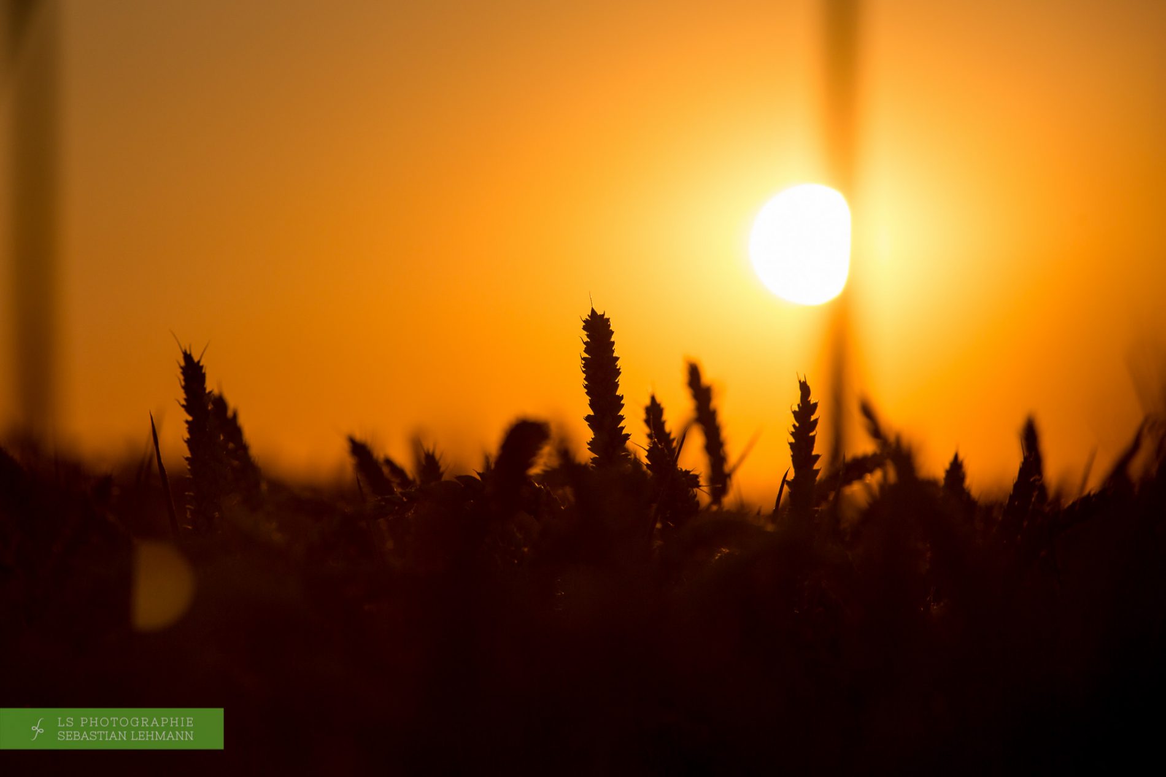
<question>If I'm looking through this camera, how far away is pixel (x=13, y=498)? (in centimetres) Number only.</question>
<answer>63.3</answer>
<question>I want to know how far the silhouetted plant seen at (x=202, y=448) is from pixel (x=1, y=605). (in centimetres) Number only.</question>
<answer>11.6</answer>
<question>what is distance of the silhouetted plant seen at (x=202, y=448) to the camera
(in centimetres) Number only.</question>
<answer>65.2</answer>
